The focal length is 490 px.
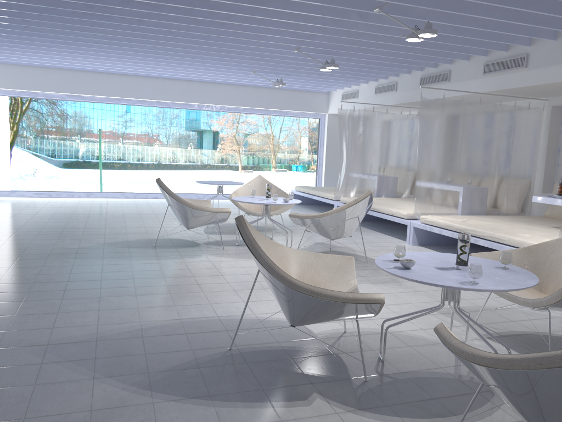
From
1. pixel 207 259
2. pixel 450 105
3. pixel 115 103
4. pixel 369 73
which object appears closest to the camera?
pixel 207 259

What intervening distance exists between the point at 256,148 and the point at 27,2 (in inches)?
306

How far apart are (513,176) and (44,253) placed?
5.89 metres

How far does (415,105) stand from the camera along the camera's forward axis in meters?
8.47

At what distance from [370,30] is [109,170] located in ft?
25.7

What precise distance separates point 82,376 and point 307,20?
4145mm

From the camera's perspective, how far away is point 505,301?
12.8 ft

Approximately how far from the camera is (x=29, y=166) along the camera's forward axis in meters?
10.8

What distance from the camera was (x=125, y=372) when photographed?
2391 millimetres

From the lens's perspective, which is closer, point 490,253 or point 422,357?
point 422,357

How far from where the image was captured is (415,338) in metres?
3.02

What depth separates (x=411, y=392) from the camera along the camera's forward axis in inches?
91.5

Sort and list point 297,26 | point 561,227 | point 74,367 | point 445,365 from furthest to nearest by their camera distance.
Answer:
point 297,26 > point 561,227 > point 445,365 > point 74,367

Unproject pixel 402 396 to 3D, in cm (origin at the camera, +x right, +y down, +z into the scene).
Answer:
(57, 87, 228)

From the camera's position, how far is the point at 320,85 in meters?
10.1

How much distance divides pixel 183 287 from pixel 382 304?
2.02m

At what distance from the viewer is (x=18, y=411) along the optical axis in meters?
2.00

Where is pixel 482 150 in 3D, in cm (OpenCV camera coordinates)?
(265, -79, 642)

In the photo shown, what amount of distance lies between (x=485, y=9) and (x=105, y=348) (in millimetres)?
4380

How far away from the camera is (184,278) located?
162 inches

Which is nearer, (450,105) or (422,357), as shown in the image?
(422,357)

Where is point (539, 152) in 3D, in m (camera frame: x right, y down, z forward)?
(3.59, -0.81, 6.77)

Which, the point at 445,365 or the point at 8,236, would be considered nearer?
the point at 445,365
